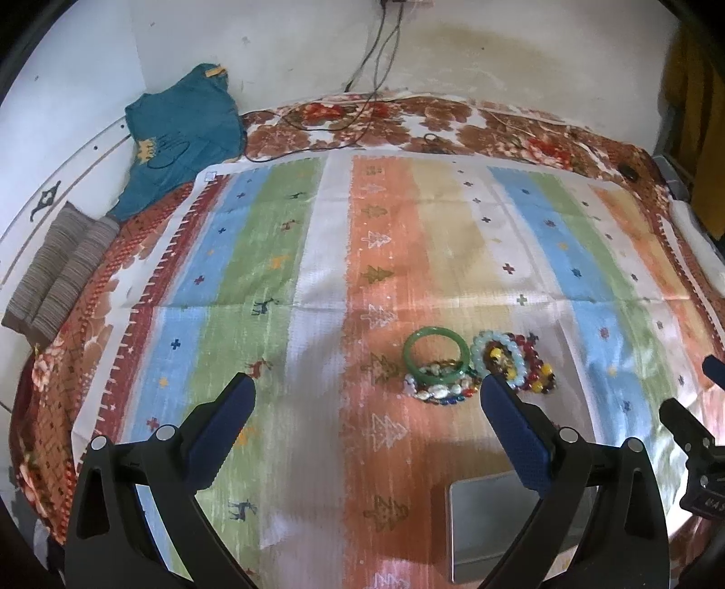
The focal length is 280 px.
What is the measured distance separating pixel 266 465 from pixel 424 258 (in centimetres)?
32.3

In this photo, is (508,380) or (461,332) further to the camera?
(461,332)

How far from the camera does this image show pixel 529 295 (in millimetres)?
335

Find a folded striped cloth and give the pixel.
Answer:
(58, 267)

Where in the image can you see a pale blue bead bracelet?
(499, 359)

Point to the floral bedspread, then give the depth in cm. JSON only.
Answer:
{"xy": [452, 122], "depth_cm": 65.7}

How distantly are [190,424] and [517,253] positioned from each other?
0.439 m

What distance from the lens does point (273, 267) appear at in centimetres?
37.7

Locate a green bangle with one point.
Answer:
[435, 353]

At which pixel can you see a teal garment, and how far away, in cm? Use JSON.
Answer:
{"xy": [181, 131], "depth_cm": 56.8}

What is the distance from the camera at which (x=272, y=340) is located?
0.308 meters

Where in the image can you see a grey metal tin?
[493,529]

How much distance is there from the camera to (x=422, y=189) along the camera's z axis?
48.6cm

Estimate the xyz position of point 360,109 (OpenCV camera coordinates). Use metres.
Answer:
(-0.020, -0.577, 0.709)

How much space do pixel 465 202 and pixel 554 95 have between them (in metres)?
0.732

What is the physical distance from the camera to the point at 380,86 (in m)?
0.701

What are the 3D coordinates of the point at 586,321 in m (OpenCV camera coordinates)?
(0.312, 0.032, 0.306)

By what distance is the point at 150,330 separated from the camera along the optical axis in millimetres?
317

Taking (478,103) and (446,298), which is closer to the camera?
(446,298)

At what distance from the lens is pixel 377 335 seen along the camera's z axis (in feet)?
1.033

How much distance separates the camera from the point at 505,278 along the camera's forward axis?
35.3cm

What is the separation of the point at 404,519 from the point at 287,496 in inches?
4.28

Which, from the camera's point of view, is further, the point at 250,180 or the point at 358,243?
the point at 250,180
